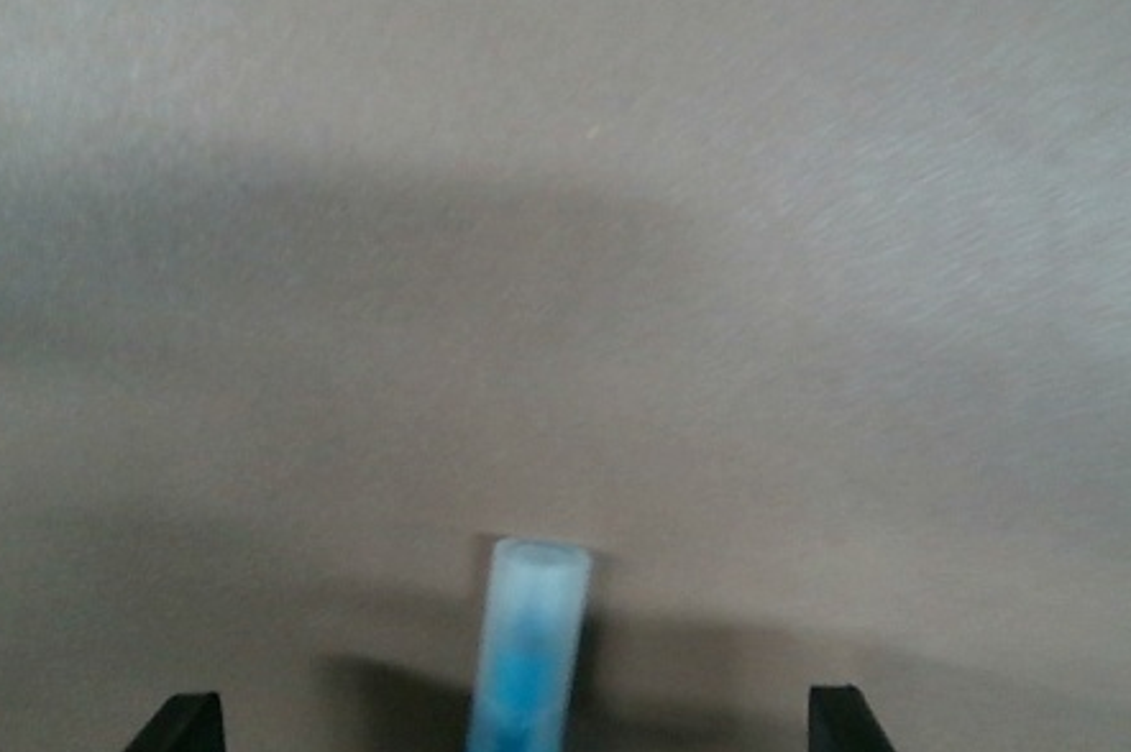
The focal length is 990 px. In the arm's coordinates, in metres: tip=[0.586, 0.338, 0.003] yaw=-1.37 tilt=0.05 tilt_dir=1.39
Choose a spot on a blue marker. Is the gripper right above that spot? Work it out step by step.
Blue marker: pixel (541, 579)
Going straight down, the gripper lands at: (519, 707)
Gap right in the image ≈ 0.005 m
Gap up in the image ≈ 0.023 m
Image right, in the arm's axes = (cos(yaw), sin(yaw)) = (cos(-1.37), sin(-1.37)) = (0.199, -0.980)
Image up, in the arm's axes = (-sin(yaw), cos(yaw)) = (0.980, 0.199)
Move = gap right * image right + gap up * image up = 0.005 * (0.199, -0.980) + 0.023 * (0.980, 0.199) = (0.024, 0.000) m
Goal = tip + move = (0.586, 0.338) + (0.024, 0.000) = (0.610, 0.338) m
Distance to move = sqrt(0.024^2 + 0.000^2) = 0.024 m
Lined up (within 0.02 m)? 0.024 >= 0.02, so no
